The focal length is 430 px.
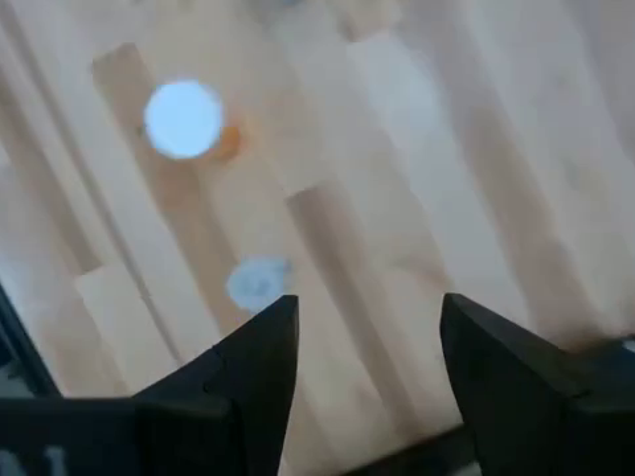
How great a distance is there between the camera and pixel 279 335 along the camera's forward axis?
82mm

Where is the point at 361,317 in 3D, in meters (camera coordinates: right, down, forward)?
(0.034, 0.061, 0.328)

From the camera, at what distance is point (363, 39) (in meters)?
0.308

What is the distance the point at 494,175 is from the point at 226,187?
0.198 metres

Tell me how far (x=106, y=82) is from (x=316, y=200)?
0.179 metres

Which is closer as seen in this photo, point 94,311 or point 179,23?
point 179,23

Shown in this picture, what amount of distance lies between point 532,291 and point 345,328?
143 millimetres

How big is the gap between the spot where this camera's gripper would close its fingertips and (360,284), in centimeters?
21.8

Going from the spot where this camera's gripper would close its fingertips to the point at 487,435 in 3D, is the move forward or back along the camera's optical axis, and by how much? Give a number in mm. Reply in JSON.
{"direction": "back", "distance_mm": 28}

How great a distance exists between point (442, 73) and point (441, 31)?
1.16 inches

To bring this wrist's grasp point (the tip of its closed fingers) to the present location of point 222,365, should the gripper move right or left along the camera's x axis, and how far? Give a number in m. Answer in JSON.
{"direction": "left", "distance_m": 0.029}

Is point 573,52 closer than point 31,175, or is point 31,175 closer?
point 573,52

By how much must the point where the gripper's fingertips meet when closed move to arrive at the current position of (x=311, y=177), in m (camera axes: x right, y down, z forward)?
(-0.018, -0.064, 0.211)

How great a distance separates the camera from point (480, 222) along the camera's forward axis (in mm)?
315

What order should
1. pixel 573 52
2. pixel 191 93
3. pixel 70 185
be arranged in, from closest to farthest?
1. pixel 191 93
2. pixel 573 52
3. pixel 70 185

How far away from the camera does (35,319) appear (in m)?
0.344

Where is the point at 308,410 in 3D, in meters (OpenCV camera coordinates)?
(-0.007, 0.136, 0.338)

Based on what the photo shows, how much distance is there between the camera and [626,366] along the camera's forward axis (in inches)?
11.23

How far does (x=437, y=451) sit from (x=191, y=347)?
0.207 m

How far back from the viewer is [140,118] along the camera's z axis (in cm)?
32.4

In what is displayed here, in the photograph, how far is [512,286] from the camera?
318mm

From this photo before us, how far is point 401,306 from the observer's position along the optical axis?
0.325 meters

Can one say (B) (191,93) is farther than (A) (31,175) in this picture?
No

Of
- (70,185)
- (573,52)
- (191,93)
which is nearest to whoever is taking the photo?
(191,93)

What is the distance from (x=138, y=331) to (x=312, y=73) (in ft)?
0.782

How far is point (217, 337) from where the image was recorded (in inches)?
13.26

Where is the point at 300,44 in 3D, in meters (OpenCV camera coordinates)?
(-0.012, -0.140, 0.311)
